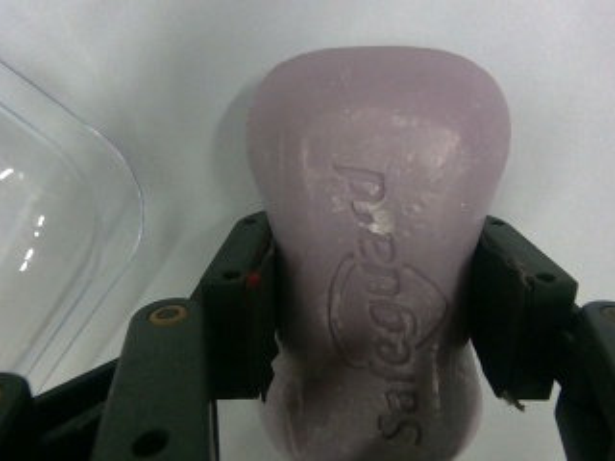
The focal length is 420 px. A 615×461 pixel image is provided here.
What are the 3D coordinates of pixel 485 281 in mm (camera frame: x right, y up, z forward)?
(34, -10, 79)

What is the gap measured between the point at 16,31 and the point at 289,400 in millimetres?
104

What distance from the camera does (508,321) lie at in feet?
0.23

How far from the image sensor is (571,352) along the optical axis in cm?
6.6

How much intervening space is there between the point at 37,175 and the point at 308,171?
0.08 m

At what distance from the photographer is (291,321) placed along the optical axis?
82 mm

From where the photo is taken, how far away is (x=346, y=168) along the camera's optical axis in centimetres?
7.0

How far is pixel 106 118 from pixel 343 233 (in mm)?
70

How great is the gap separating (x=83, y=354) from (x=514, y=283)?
0.378ft

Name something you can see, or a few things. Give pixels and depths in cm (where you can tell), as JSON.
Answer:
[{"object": "soap bar", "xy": [375, 279], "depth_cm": 7.2}, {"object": "clear plastic lid", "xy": [10, 221]}]

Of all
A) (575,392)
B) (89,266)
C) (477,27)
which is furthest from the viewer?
(89,266)

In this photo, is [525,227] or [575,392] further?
[525,227]

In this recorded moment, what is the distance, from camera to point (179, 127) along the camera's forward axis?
0.10m

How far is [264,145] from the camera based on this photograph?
76mm

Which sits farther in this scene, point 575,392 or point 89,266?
point 89,266

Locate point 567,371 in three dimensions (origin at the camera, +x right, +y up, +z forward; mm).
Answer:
(43, -23, 66)

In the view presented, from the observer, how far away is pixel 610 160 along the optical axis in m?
0.10

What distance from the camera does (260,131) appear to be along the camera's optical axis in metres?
0.08
